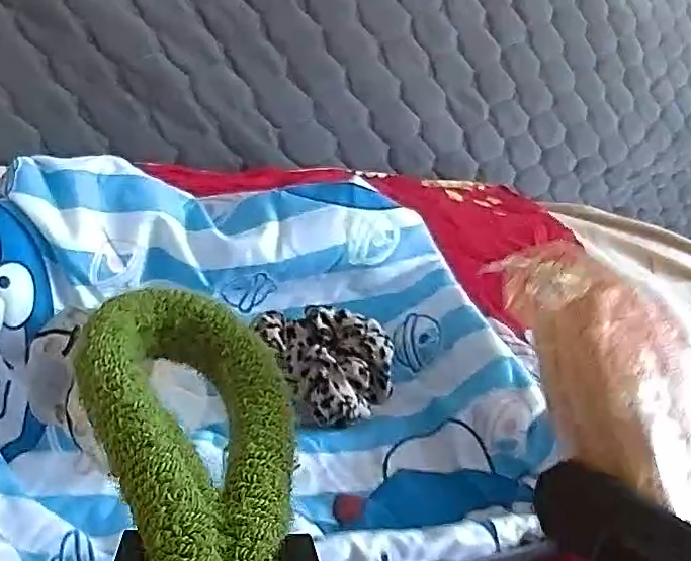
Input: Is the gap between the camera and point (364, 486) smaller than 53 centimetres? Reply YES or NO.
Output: YES
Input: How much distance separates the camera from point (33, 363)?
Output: 25.0 centimetres
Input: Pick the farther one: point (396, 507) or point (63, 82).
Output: point (63, 82)
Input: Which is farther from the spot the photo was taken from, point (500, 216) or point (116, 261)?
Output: point (500, 216)
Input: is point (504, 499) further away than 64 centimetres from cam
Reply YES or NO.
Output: NO
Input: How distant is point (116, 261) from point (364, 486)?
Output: 17.6 centimetres
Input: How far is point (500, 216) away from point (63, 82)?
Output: 41.8 centimetres
